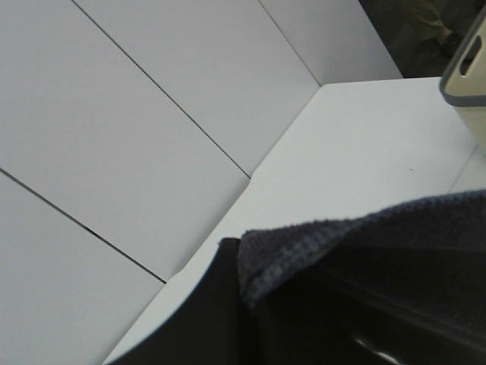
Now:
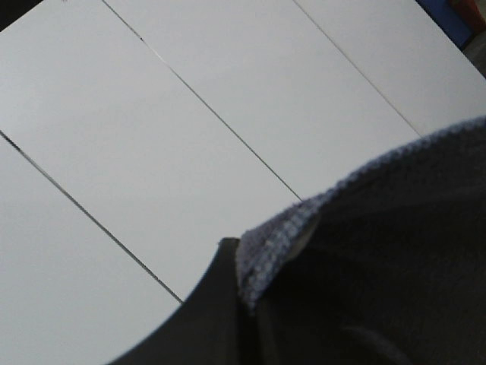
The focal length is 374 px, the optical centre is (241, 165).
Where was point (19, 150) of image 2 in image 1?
out of view
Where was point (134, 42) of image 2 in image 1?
out of view
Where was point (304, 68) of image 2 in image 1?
out of view
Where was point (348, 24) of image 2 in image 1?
out of view
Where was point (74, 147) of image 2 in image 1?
out of view
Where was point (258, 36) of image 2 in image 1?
out of view
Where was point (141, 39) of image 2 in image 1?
out of view
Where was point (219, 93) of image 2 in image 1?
out of view
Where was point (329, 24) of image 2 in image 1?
out of view
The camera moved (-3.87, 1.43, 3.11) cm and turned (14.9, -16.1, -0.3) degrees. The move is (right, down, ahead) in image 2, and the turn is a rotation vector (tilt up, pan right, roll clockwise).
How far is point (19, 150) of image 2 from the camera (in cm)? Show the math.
Same point in image 1: out of view, so can't triangulate
Depth ~ 83.3 cm
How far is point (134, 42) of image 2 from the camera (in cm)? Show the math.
Same point in image 1: out of view, so can't triangulate
Depth ~ 92.0 cm
